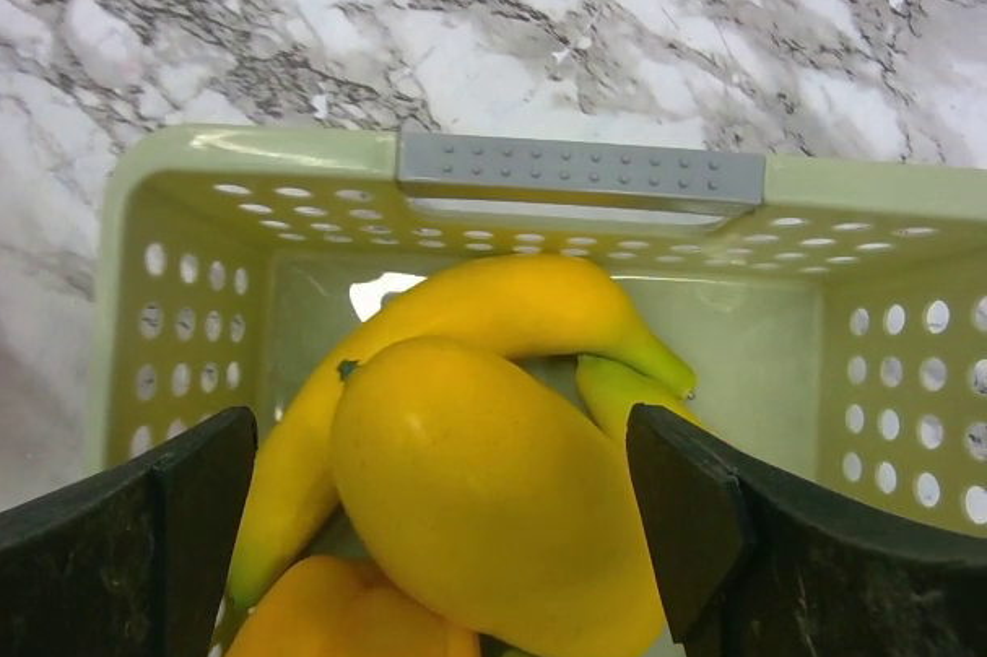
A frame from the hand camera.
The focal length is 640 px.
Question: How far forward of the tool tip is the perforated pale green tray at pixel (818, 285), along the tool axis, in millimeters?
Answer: 66

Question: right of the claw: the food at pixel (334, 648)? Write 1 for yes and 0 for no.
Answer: 0

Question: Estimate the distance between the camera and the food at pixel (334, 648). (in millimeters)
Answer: 159

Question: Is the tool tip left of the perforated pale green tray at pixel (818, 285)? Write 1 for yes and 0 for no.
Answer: 1

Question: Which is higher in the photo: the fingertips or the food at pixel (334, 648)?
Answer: the fingertips

